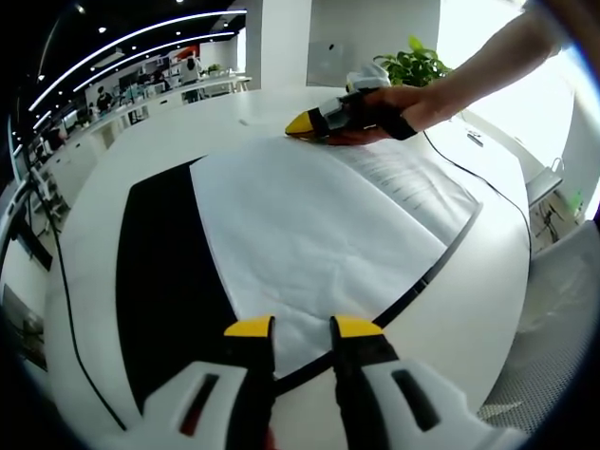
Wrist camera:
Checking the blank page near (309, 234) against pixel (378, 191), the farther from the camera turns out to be pixel (378, 191).
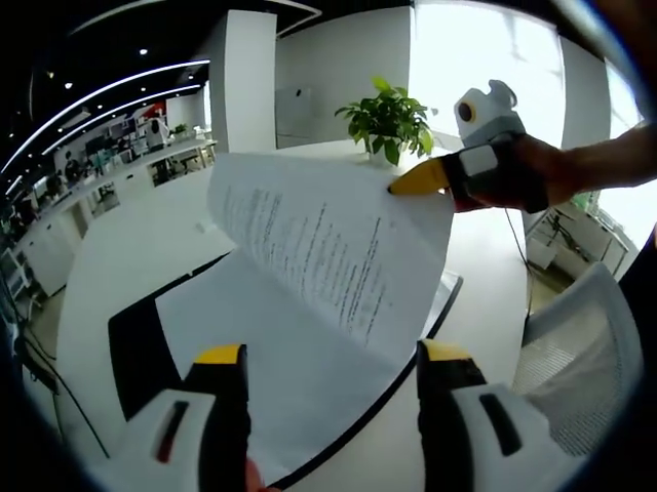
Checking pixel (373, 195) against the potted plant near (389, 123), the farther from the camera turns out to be the potted plant near (389, 123).
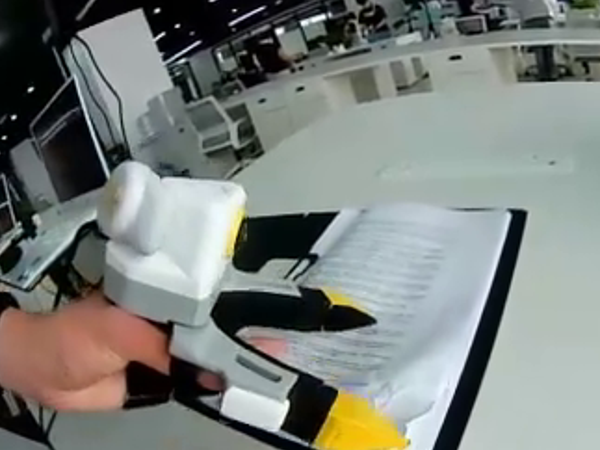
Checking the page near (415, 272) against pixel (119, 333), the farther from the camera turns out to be the page near (415, 272).
